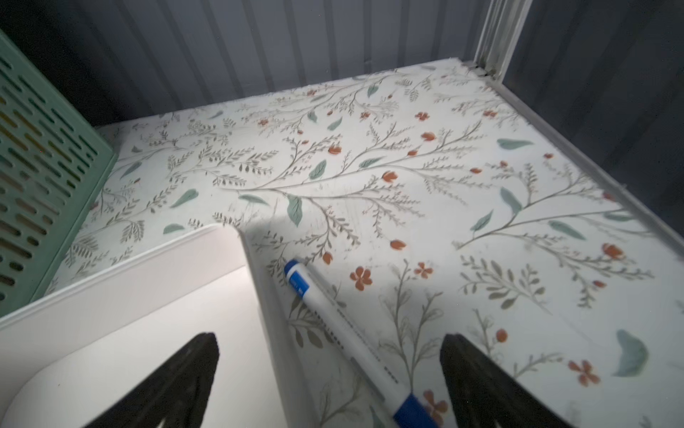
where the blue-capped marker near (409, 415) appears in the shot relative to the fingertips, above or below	below
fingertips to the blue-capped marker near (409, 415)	6 cm
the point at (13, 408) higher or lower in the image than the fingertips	lower
